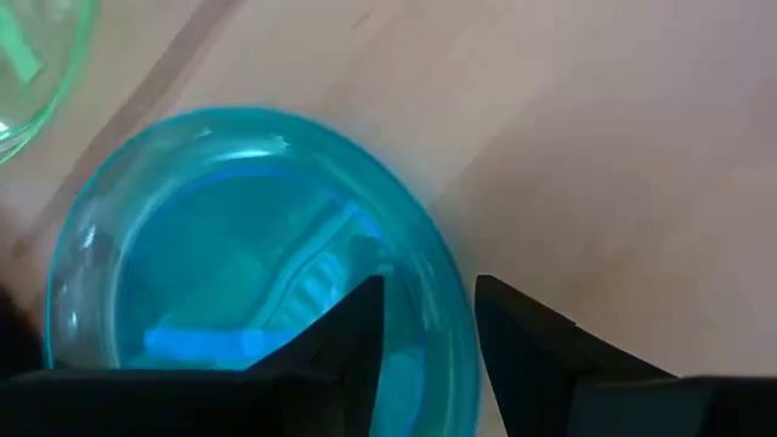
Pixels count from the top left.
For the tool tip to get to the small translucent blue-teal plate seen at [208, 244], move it 7.6 cm left, 0.0 cm up and 3.1 cm forward.
